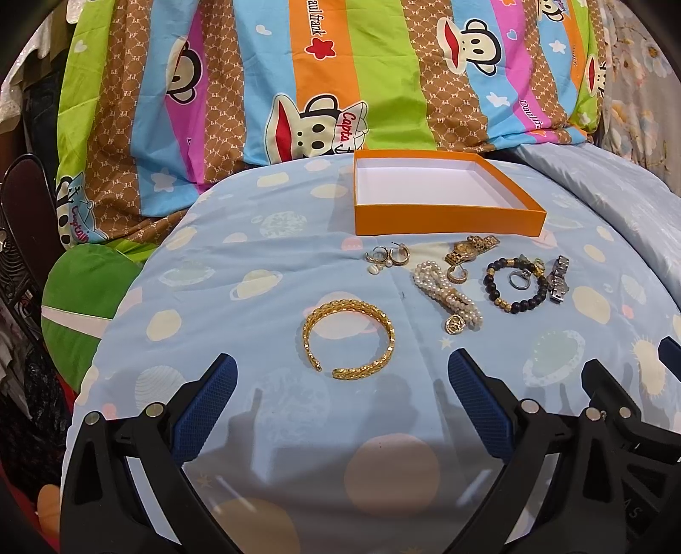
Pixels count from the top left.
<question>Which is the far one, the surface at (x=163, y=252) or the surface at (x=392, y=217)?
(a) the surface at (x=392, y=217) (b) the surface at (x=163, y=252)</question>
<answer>(b)</answer>
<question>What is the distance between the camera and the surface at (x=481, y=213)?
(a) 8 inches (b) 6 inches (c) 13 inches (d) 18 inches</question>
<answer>(a)</answer>
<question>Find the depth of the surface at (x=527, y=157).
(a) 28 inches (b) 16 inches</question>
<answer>(b)</answer>
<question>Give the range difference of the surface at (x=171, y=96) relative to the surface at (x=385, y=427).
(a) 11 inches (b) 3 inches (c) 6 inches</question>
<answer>(a)</answer>
